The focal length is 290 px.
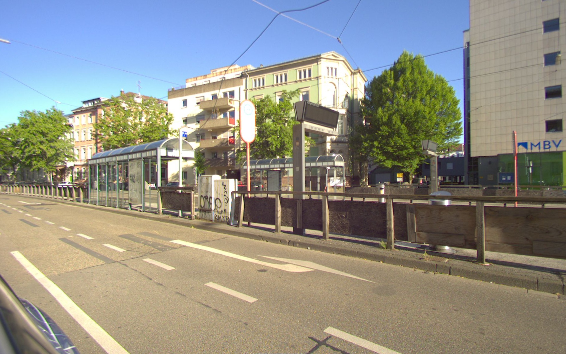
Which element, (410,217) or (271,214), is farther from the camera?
(271,214)

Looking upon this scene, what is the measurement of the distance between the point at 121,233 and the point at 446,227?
26.2 feet

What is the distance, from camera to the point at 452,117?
30251 millimetres

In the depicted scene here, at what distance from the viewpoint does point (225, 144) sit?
133 feet

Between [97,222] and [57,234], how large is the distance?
212 centimetres

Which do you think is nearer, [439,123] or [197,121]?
[439,123]

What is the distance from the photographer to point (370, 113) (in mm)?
32447

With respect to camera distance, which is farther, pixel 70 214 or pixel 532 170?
pixel 532 170

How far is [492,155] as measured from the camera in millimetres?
32463

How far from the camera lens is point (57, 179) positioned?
208ft

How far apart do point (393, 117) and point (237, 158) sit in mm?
17624

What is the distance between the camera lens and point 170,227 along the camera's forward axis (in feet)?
30.5

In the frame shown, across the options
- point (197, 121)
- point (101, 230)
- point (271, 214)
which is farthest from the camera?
point (197, 121)

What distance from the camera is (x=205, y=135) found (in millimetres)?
44041

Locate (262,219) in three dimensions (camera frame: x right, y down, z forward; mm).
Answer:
(-418, 1118, 7777)

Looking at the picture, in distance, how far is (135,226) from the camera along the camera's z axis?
9.59 m

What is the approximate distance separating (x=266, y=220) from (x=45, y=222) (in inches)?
346

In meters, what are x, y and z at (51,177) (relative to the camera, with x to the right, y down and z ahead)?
(-50.55, 0.33, 65.55)

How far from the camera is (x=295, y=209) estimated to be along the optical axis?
712cm

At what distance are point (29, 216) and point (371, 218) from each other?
1472cm

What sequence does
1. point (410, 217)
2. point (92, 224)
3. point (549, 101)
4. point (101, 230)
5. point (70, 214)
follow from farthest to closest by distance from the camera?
point (549, 101) > point (70, 214) > point (92, 224) > point (101, 230) > point (410, 217)

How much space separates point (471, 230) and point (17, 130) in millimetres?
70137

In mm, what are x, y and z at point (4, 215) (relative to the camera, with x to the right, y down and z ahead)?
(-12366, 1747, 13281)
